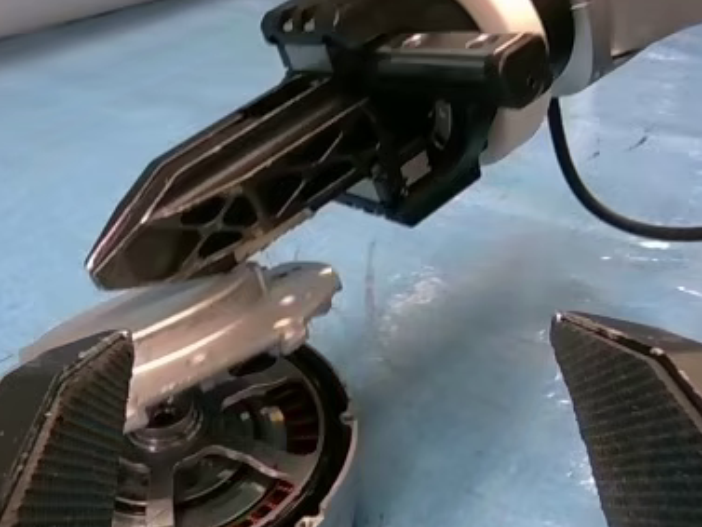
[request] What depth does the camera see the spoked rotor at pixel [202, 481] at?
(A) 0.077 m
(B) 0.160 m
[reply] (B) 0.160 m
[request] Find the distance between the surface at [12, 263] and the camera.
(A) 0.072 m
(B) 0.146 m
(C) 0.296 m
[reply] (C) 0.296 m
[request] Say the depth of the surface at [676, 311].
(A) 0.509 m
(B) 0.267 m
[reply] (B) 0.267 m
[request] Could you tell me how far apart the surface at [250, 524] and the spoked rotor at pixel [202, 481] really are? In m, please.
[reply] 0.016 m
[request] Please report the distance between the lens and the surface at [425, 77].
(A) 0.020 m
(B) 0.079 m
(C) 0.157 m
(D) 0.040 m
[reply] (C) 0.157 m
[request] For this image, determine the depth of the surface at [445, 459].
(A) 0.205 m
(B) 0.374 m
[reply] (A) 0.205 m
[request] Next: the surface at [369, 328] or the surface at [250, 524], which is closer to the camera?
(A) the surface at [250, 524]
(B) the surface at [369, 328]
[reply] (A) the surface at [250, 524]
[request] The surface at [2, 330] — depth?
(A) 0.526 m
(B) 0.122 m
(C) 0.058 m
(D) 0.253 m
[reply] (D) 0.253 m
